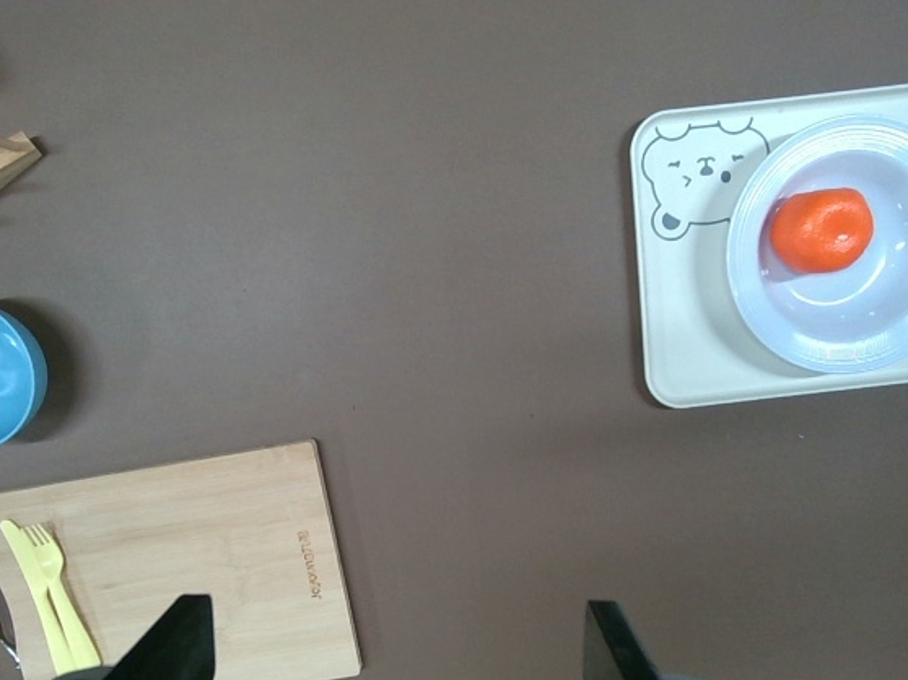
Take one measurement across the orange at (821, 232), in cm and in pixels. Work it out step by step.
Actual size ≈ 7.0 cm
Edge pixels: (816, 190), (827, 271)
Size in the image = √((827 − 816)² + (271 − 190)²) = 82 px
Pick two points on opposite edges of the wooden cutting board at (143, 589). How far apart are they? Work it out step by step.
Actual size ≈ 32.4 cm
Edge pixels: (10, 612), (337, 557)
Size in the image = √((337 − 10)² + (612 − 557)²) = 332 px
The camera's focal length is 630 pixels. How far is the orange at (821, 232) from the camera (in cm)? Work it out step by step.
Depth = focal length × actual size ÷ size in the image = 630 × 7.0 ÷ 82 = 53.8 cm
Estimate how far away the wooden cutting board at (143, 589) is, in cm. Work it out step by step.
Depth = focal length × actual size ÷ size in the image = 630 × 32.4 ÷ 332 = 61.5 cm
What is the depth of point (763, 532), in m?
0.611
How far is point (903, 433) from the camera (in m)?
0.599
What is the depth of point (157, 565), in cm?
59.8
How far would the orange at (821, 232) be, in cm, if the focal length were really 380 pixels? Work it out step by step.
Depth = focal length × actual size ÷ size in the image = 380 × 7.0 ÷ 82 = 32.4 cm
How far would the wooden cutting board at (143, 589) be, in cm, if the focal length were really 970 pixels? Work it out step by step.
Depth = focal length × actual size ÷ size in the image = 970 × 32.4 ÷ 332 = 94.7 cm
